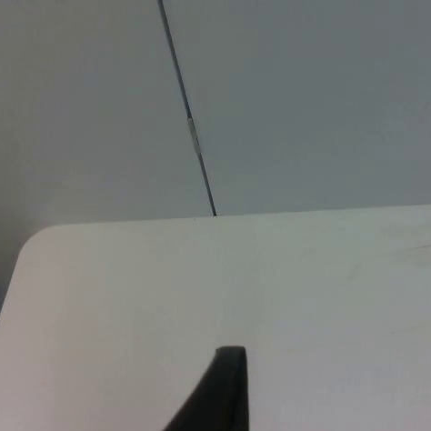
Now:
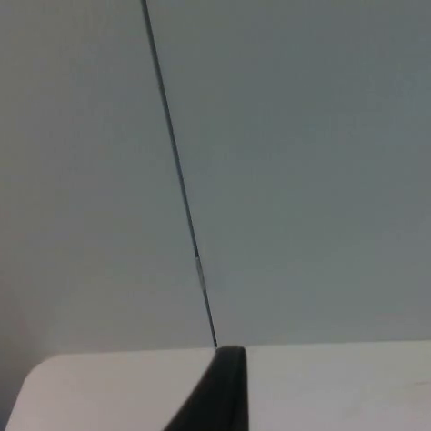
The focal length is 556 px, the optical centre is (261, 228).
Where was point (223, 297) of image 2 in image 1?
[219, 162]
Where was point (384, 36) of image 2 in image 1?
out of view
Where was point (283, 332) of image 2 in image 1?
[283, 198]
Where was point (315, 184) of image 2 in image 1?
[319, 27]
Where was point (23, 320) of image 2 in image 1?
[11, 189]
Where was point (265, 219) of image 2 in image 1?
[262, 72]
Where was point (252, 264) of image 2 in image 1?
[249, 124]
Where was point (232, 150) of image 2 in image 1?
out of view
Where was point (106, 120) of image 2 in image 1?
out of view
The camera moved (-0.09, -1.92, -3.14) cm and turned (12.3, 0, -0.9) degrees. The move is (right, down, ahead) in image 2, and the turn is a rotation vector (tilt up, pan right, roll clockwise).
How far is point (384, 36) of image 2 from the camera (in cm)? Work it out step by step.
Match in image 1: out of view, so can't triangulate
Depth by eye ≈ 38.9 cm
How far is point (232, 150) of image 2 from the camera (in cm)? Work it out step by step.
Match in image 1: out of view, so can't triangulate
Depth by eye ≈ 45.2 cm
